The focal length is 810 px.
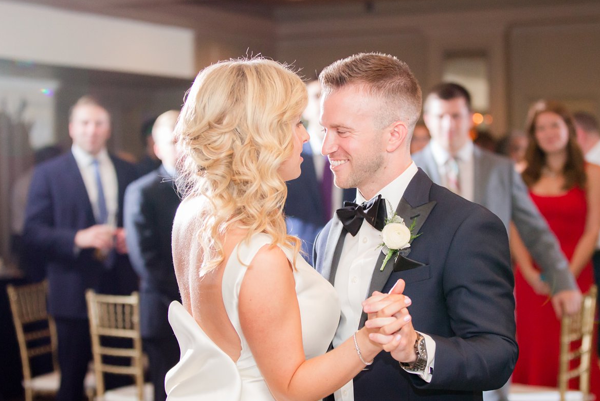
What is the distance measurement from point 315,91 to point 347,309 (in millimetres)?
2442

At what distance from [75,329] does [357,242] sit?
10.1ft

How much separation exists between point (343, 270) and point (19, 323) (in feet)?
10.5

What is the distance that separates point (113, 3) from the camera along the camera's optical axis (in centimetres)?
729

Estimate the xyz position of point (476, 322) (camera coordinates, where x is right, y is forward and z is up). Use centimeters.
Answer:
(41, 188, -28)

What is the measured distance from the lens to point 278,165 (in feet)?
6.29

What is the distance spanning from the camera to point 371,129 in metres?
2.11

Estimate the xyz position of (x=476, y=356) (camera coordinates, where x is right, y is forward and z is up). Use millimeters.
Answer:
(399, 1826, -353)

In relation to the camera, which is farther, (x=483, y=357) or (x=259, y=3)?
(x=259, y=3)

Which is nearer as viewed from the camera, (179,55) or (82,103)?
(82,103)

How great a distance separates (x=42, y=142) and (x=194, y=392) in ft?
20.4

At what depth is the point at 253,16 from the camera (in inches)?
397

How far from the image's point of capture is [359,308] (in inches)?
81.2

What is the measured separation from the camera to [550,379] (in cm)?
481

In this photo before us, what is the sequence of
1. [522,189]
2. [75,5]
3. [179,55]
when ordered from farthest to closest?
[179,55], [75,5], [522,189]

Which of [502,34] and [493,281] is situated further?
[502,34]

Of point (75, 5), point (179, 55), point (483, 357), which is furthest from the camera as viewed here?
point (179, 55)

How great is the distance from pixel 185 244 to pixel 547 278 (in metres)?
2.63

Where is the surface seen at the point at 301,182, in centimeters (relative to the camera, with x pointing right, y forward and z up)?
(1, 443, 10)

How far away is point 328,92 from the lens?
7.11 feet

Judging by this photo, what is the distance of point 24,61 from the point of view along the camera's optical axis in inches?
279

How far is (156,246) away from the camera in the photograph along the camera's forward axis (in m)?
4.49

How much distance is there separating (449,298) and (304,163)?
254 centimetres
